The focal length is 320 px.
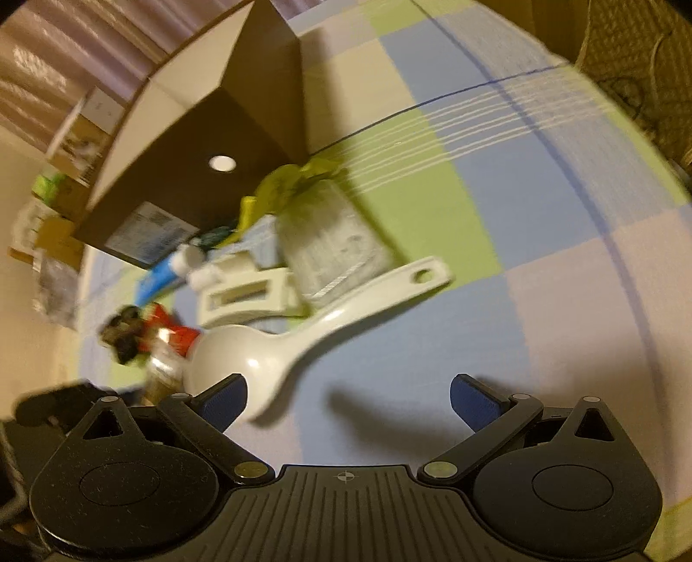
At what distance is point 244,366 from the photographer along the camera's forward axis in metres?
0.222

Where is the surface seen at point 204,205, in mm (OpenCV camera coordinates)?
(-130, -88, 272)

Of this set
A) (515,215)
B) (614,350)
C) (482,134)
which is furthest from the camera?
(482,134)

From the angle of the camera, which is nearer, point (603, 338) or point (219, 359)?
point (603, 338)

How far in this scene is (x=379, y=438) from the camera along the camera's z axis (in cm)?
18.6

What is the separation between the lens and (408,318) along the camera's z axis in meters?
0.202

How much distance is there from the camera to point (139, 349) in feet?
0.899

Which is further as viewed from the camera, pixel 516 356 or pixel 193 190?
pixel 193 190

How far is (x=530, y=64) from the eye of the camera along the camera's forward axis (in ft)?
0.703

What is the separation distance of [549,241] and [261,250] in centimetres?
22.1

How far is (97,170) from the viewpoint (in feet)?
0.949

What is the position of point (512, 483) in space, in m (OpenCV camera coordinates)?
(0.032, 0.035, 0.048)

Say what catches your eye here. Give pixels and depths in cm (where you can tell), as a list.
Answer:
- spoon (242, 363): 22.2 cm
- box (207, 172): 23.6 cm
- clear plastic pack (337, 250)

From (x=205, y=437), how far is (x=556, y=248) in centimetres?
20.8

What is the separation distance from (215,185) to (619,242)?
1.029 feet

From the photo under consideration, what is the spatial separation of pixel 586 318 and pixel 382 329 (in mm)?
132

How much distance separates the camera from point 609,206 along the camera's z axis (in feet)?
0.521

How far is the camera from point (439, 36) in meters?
0.273
